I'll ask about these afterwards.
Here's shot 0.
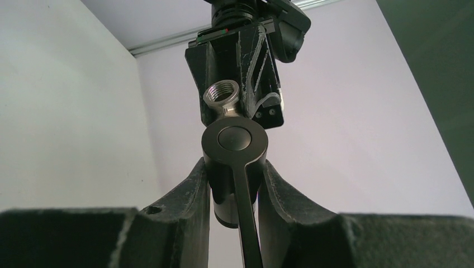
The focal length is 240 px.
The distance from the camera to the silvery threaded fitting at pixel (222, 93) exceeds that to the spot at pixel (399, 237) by 141 millimeters.
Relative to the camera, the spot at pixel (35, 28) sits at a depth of 434 millimeters.
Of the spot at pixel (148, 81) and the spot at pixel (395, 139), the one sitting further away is the spot at pixel (148, 81).
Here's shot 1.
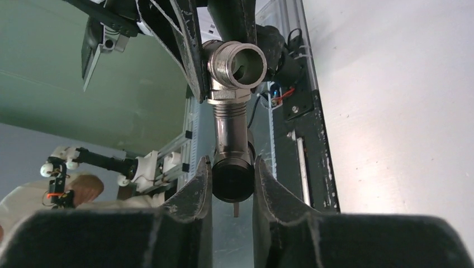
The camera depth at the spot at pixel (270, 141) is 537 millimeters.
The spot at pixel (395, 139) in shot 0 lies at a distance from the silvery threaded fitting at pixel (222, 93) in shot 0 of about 775 millimeters.
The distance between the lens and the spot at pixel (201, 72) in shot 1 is 125 millimeters.
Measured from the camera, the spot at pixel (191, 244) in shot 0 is 70 millimeters away.
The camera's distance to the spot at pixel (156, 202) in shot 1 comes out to 82 millimeters.
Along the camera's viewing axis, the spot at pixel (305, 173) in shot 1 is 442 millimeters out.
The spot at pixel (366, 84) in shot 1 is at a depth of 398 millimeters.
